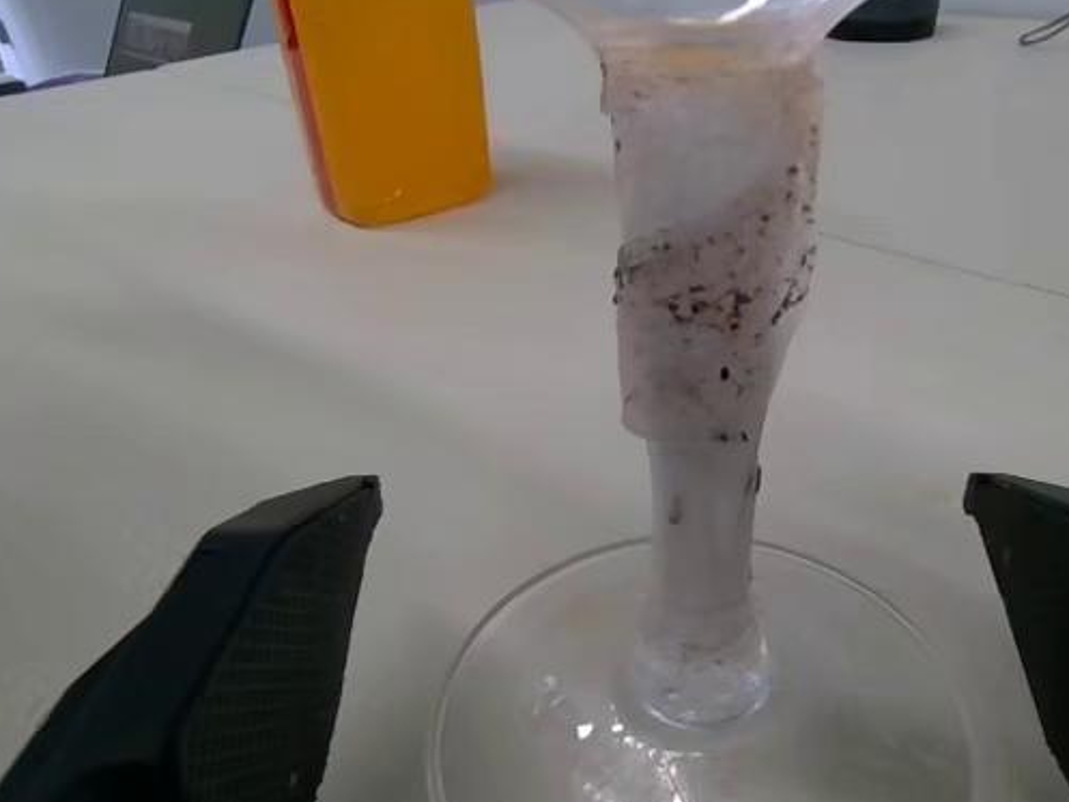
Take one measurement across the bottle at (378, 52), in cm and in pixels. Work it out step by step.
Actual size ≈ 6.4 cm
Opposite edges: (289, 71), (477, 33)
Size in pixels = sqrt((477 - 289)^2 + (71 - 33)^2) = 192 px
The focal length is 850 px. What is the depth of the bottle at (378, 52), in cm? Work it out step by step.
Depth = focal length * actual size / size in pixels = 850 * 6.4 / 192 = 28.3 cm
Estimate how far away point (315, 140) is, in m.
0.275
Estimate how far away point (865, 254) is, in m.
0.242
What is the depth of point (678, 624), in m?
0.110
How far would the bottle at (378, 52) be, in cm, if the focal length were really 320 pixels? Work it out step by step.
Depth = focal length * actual size / size in pixels = 320 * 6.4 / 192 = 10.7 cm
